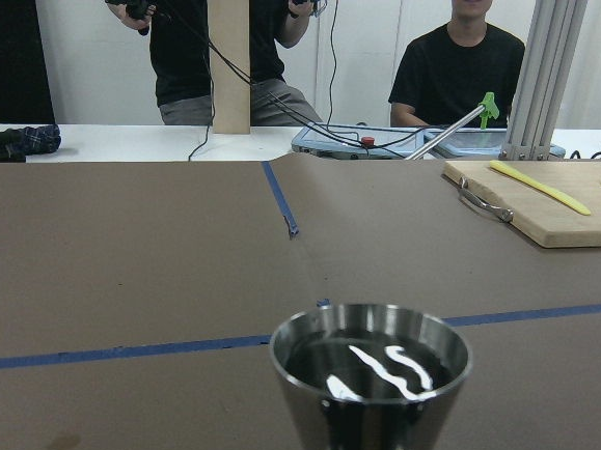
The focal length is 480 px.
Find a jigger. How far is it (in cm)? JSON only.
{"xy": [373, 373], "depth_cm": 12.5}
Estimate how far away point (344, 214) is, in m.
0.512
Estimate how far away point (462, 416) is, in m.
0.262
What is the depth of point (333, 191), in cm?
57.3
